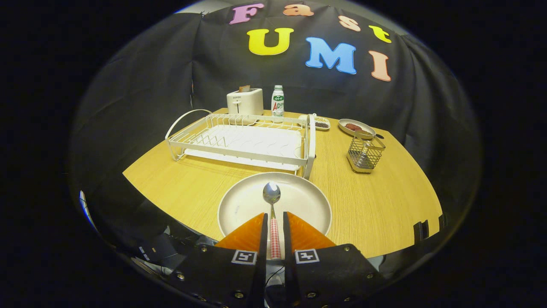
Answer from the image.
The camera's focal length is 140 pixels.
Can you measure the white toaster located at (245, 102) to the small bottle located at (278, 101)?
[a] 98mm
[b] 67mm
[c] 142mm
c
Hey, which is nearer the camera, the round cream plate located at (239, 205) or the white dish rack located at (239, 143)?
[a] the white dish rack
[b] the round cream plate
b
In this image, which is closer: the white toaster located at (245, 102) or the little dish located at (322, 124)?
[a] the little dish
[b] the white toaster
b
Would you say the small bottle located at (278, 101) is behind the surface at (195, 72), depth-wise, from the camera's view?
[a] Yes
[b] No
b
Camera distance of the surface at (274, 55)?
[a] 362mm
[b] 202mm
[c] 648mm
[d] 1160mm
c
